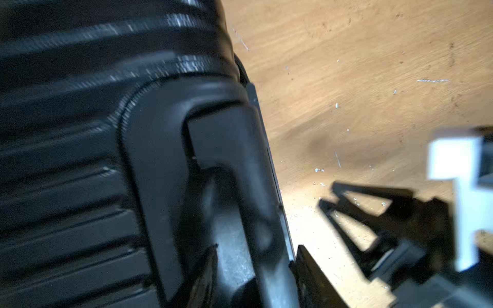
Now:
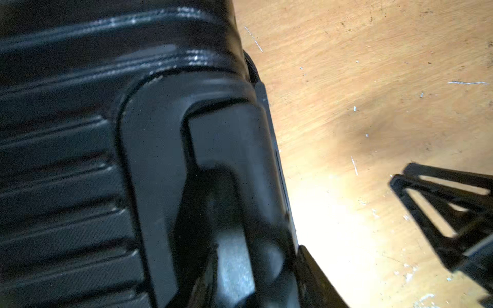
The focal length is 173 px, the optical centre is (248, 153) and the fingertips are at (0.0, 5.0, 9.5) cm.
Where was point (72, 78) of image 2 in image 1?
[74, 85]
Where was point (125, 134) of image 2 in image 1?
[127, 138]
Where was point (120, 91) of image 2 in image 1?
[120, 96]
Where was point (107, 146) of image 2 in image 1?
[110, 150]
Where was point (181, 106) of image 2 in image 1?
[180, 110]
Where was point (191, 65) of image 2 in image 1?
[189, 70]
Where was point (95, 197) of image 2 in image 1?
[99, 200]
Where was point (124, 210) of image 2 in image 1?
[129, 210]
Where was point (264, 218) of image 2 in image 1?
[261, 210]
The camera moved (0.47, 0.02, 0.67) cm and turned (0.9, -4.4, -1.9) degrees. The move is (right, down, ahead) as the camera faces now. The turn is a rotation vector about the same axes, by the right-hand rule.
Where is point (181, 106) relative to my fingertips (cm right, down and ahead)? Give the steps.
In image 1: (180, 110)
Lens distortion: small
Without the rotation = (180, 110) rotated by (-0.9, 4.4, 1.9) degrees = (196, 112)
Disparity in x = 196 − 181 = 15 px
Pixels from centre = 196 − 248 = -52 px
Depth = (focal length × move right − pixels from centre × move ahead) ÷ disparity = (173 × 0.47 − (-52) × 0.67) ÷ 15 = (81.31 − (-34.84)) ÷ 15 = 116.15 ÷ 15 = 7.7 cm
Right of the camera = (x − centre x) × depth ÷ focal length = (181 − 248) × 7.7 ÷ 173 = -3.0 cm
Down from the camera = (y − centre y) × depth ÷ focal length = (106 − 153) × 7.7 ÷ 173 = -2.1 cm
Offset = (right, down, depth) − fingertips = (-3.0, -2.1, 7.7) − (0.0, 5.0, 9.5) = (-3.0, -7.1, -1.8) cm
Between the fingers? no
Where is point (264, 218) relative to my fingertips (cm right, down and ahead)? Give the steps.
In image 1: (261, 210)
Lens distortion: small
Without the rotation = (261, 210) rotated by (-0.9, 4.4, 1.9) degrees = (273, 214)
Disparity in x = 273 − 264 = 9 px, too small to triangulate
Depth ≈ 8.6 cm
Right of the camera ≈ 0.8 cm
Down from the camera ≈ 3.0 cm
Offset = (right, down, depth) − fingertips = (0.8, 3.0, 8.6) − (0.0, 5.0, 9.5) = (0.8, -2.0, -0.9) cm
Between the fingers? no
